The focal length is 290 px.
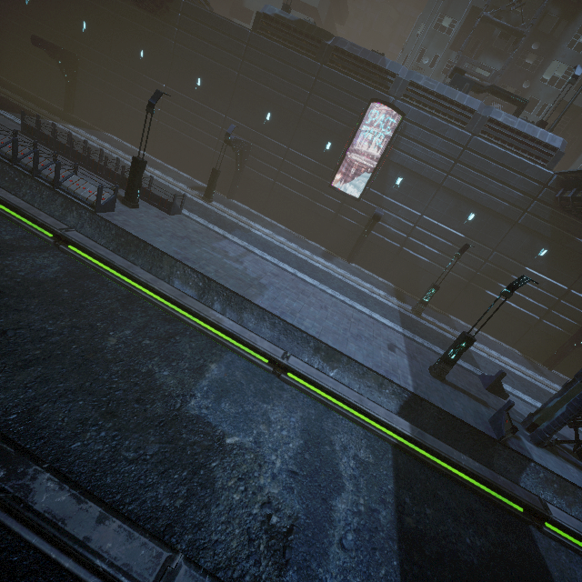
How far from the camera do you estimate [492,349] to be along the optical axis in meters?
21.2

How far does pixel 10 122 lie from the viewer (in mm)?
18391

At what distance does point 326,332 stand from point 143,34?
2898cm

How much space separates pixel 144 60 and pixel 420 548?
35.2m

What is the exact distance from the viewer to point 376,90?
2094 centimetres

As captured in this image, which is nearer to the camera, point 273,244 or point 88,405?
point 88,405

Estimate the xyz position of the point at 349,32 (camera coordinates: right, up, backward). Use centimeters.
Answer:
(1121, 4945, -5562)

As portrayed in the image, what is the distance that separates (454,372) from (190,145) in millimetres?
26640

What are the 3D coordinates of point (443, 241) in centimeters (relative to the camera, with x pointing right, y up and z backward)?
(1194, 389, -2281)

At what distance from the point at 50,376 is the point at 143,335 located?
2.71 m

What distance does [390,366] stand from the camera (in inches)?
495

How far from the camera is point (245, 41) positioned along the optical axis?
72.6 ft

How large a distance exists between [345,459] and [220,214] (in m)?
17.4

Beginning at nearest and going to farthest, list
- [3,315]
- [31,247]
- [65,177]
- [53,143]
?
[3,315], [31,247], [65,177], [53,143]

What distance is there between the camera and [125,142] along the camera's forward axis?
27.3 metres

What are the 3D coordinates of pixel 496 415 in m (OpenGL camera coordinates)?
(8.47, -5.11, -11.97)

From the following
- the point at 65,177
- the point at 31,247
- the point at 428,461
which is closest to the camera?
the point at 428,461

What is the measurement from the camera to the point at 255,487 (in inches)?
277

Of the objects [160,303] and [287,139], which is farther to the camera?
[287,139]

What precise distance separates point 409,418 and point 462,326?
14.8 meters

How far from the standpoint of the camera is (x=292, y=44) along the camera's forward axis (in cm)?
2186

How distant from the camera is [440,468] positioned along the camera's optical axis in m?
9.96

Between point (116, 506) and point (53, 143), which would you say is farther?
point (53, 143)
